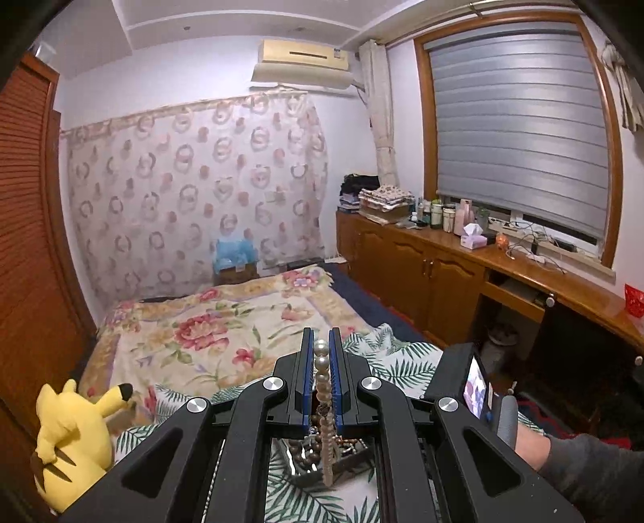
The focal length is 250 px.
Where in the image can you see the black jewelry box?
(318, 469)

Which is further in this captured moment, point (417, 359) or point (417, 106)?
point (417, 106)

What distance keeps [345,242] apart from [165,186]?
5.467 ft

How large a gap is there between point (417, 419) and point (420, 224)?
5.955 feet

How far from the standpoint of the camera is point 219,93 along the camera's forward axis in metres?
1.483

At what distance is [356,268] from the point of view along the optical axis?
2.244 metres

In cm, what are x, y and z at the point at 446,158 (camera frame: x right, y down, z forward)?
(96.0, -88.7, 157.7)

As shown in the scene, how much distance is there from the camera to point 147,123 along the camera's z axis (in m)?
1.298

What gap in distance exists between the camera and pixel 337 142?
2.063 m

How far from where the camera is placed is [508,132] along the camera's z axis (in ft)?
3.462

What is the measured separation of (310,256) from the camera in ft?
7.533

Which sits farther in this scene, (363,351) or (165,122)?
(165,122)

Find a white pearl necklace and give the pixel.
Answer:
[322,386]

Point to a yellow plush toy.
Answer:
[73, 435]

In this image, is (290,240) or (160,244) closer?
(160,244)

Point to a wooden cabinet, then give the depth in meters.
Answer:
[443,278], 1.356 meters

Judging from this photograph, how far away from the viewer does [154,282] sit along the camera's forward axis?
1.759 meters

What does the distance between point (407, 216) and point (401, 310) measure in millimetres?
723

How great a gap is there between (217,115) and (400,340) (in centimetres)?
200.2

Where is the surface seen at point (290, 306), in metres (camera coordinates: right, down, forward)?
(-0.159, 0.165, 1.227)

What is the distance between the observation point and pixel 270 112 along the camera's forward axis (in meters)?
1.719
